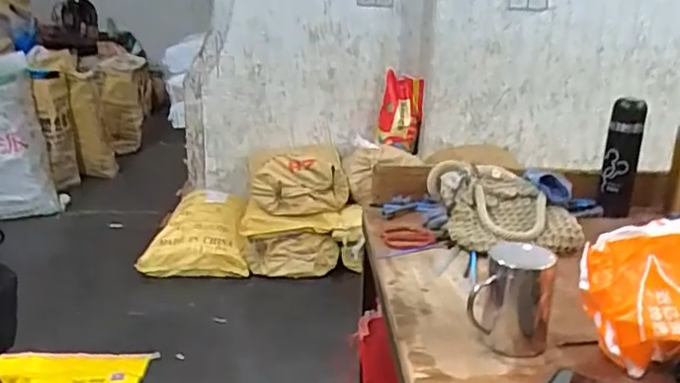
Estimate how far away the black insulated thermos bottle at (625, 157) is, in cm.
117.8
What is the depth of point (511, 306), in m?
0.70
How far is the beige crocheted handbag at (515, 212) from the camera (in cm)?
107.6
